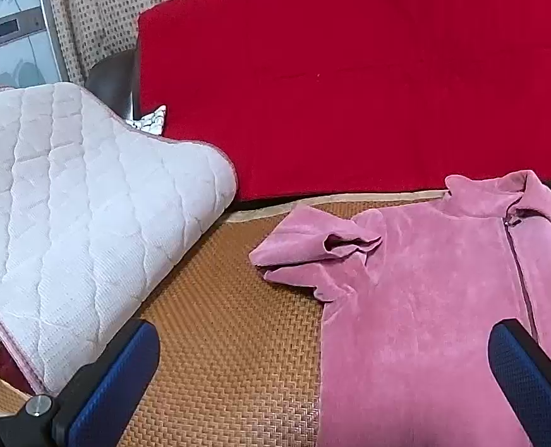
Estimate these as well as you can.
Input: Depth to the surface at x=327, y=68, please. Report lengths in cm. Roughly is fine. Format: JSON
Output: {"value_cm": 78}
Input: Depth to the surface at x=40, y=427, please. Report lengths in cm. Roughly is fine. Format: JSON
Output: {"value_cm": 7}
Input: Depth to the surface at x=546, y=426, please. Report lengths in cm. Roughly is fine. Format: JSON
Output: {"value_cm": 7}
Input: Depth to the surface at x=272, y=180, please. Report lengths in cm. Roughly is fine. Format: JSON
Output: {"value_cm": 82}
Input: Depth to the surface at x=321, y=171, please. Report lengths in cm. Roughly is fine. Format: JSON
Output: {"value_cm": 78}
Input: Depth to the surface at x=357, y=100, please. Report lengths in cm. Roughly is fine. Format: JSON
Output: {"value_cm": 75}
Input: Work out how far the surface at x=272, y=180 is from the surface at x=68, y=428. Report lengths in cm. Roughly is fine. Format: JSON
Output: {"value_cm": 76}
